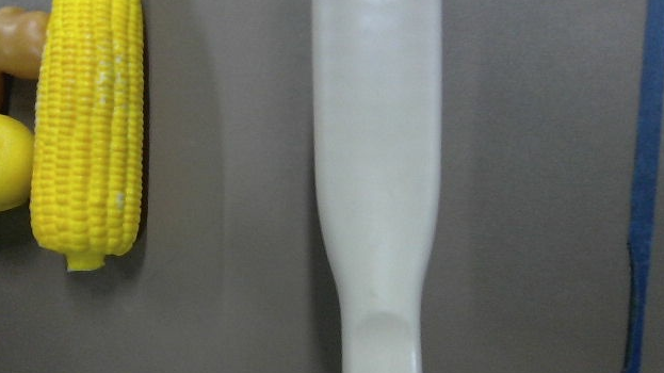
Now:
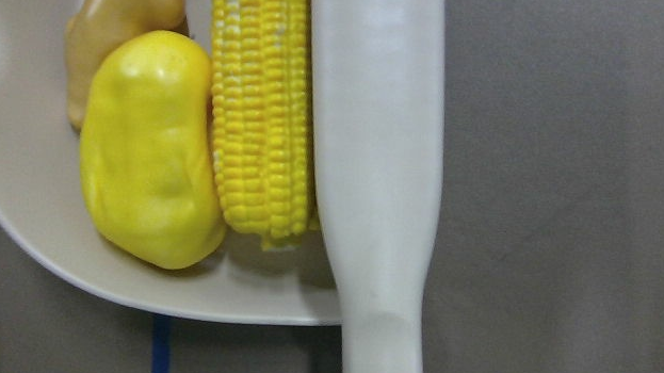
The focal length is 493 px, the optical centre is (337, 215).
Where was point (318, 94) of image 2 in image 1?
moved
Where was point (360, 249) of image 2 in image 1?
moved
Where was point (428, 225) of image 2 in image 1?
moved
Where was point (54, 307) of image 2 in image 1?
out of view
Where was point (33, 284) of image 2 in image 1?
out of view
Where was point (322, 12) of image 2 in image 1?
moved
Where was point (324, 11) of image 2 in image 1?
moved
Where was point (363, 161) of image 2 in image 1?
moved
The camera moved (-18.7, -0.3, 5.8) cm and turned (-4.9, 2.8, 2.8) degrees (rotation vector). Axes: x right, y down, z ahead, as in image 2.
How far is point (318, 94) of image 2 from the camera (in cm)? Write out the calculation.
Match in image 1: it moved, so can't triangulate
Estimated depth ≈ 14.5 cm
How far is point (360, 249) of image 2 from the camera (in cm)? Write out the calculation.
Match in image 1: it moved, so can't triangulate
Estimated depth ≈ 13.7 cm
